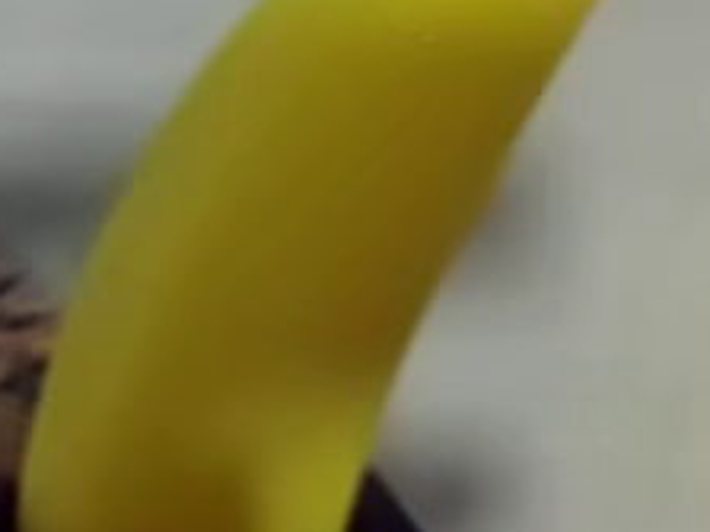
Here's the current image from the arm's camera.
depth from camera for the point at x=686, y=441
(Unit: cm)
Depth: 34.4 centimeters.
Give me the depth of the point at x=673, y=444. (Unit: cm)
About 34.4 centimeters from the camera.
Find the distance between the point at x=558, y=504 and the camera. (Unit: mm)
Estimated at 338 millimeters.
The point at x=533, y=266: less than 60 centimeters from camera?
Yep.
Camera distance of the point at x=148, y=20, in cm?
About 35.0 centimeters.
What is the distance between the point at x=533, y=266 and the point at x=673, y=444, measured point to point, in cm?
Roughly 6.5 centimeters.
